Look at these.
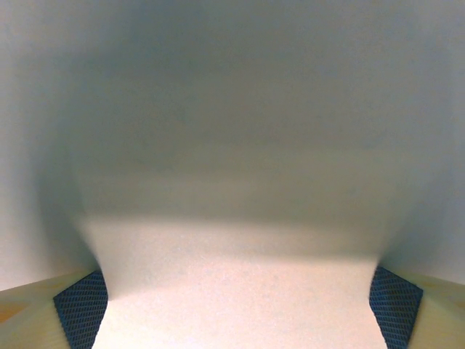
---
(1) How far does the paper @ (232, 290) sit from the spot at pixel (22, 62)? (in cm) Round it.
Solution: 9 centimeters.
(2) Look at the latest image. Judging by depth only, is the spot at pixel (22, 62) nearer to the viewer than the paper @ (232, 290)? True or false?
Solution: True.
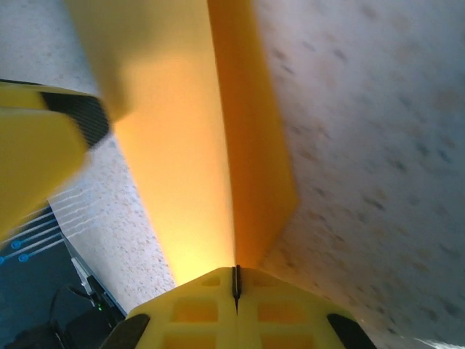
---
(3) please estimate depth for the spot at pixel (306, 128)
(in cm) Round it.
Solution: 7 centimeters.
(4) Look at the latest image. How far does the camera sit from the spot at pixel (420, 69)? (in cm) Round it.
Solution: 5 centimeters.
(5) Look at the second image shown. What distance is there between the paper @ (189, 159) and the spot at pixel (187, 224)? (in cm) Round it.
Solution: 4 centimeters.
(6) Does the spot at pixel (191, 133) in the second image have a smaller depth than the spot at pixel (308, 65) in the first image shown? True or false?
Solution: False.
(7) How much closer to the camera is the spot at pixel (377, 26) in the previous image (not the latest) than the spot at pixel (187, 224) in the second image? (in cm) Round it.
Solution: 6 centimeters.
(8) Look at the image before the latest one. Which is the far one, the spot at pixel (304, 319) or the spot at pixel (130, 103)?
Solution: The spot at pixel (304, 319).
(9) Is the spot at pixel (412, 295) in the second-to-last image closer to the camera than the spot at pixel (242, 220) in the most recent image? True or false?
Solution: True.
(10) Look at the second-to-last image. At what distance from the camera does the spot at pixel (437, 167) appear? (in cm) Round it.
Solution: 8 centimeters.
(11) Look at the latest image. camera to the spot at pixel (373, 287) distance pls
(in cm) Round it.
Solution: 7 centimeters.
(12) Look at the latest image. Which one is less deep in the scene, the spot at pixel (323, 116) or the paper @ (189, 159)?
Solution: The spot at pixel (323, 116).
